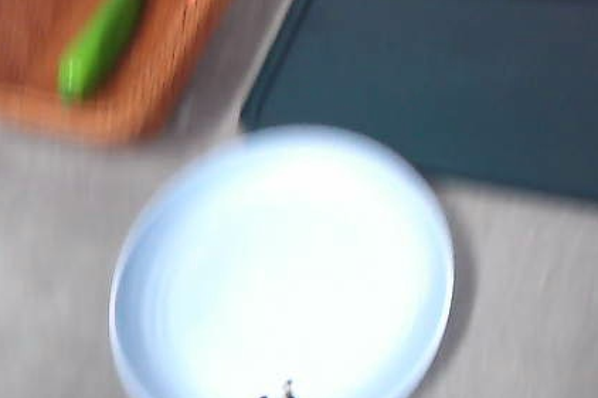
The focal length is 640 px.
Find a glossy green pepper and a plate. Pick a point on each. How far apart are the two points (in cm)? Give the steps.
Glossy green pepper: pixel (89, 57), depth ≈ 45.6 cm
Plate: pixel (291, 259), depth ≈ 38.9 cm
Difference across the image ≈ 20.4 cm
Depth difference = 45.6 - 38.9 = 6.7 cm
Total distance = √(difference across the image² + depth difference²) = √(20.4² + 6.7²) = 21.5 cm
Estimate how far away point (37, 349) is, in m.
0.415
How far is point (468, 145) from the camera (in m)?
0.381
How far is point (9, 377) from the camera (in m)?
0.412
